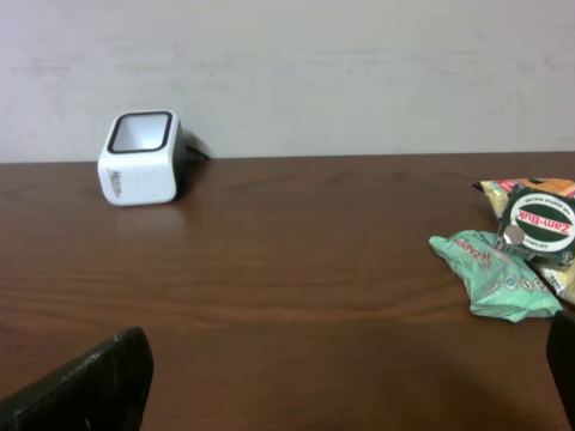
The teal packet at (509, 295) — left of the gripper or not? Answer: No.
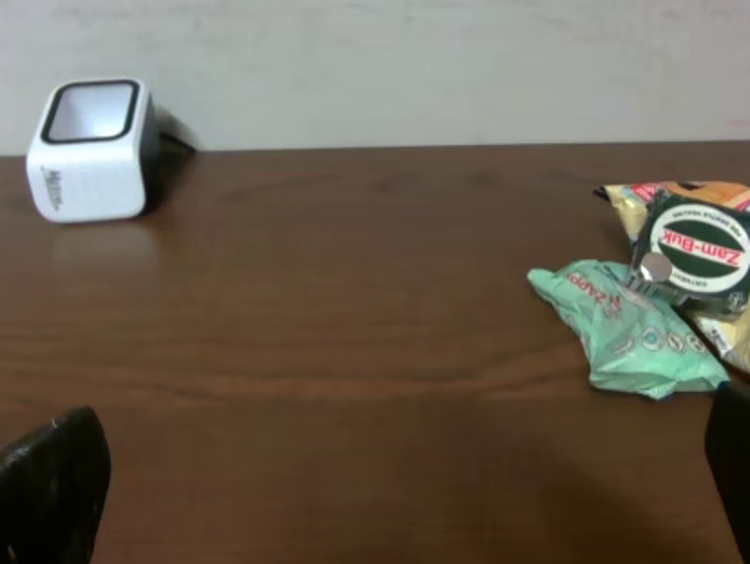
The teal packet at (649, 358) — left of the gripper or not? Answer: No.
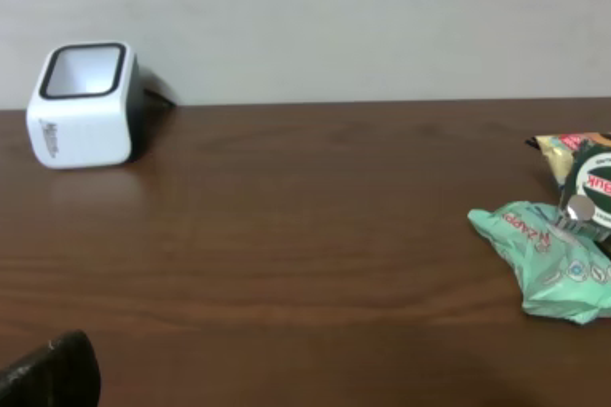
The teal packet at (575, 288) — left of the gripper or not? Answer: No.
